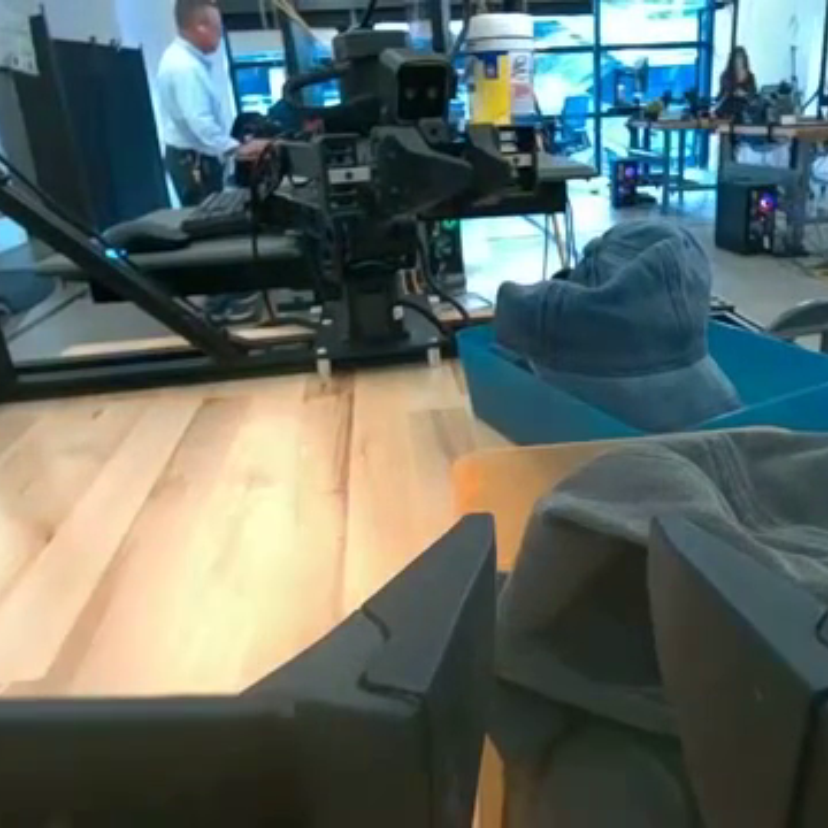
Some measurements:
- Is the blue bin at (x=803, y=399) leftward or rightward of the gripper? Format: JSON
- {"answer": "right"}
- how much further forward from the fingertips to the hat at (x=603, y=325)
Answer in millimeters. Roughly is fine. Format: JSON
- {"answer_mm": 367}
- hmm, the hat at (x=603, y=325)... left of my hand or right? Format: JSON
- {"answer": "right"}
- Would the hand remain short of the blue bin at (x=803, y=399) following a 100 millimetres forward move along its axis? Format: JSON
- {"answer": true}
